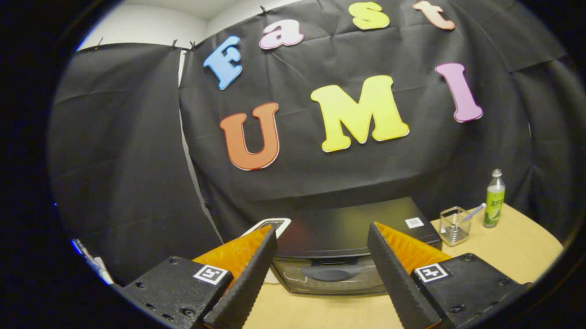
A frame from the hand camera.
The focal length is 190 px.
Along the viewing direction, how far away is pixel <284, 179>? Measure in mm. 784
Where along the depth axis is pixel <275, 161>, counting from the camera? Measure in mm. 801
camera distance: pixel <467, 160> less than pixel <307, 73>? yes
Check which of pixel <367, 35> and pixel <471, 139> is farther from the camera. pixel <367, 35>
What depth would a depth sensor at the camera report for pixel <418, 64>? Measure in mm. 567
